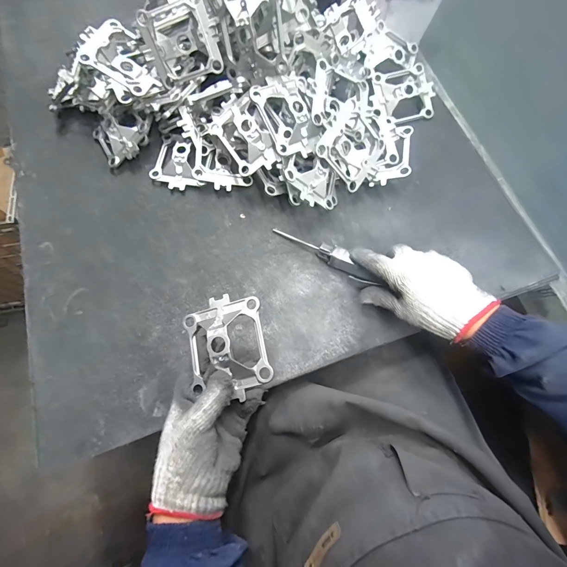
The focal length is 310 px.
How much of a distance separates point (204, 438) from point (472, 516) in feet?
0.864

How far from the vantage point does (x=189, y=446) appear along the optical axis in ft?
0.980

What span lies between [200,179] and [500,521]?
1.858 feet

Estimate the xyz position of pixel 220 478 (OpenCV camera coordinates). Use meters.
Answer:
(-0.063, 0.197, 0.313)

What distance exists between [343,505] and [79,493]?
1108 millimetres

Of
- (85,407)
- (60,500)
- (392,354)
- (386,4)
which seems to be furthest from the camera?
(60,500)

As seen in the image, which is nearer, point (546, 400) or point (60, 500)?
point (546, 400)

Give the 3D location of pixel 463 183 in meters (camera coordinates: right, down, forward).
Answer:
(0.301, -0.167, 0.516)

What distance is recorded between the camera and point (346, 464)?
14.81 inches

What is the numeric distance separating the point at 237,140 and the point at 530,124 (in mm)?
536

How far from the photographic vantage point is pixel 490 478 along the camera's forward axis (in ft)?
1.197

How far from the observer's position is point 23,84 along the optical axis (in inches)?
22.77

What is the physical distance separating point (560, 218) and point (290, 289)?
46.8 centimetres

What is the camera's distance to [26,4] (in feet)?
2.113

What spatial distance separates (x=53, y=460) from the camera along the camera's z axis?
38.9 cm

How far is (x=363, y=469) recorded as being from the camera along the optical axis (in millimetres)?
360

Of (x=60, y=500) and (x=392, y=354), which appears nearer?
(x=392, y=354)

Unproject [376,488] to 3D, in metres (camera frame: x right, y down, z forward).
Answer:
(0.100, 0.220, 0.332)

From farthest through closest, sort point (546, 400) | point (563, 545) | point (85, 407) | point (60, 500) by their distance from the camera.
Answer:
point (60, 500) > point (563, 545) > point (85, 407) > point (546, 400)

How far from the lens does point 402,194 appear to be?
0.530m

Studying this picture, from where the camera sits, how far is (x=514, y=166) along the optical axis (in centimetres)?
55.6

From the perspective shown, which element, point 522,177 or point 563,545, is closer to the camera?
point 522,177

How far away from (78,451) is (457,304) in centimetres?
50.0
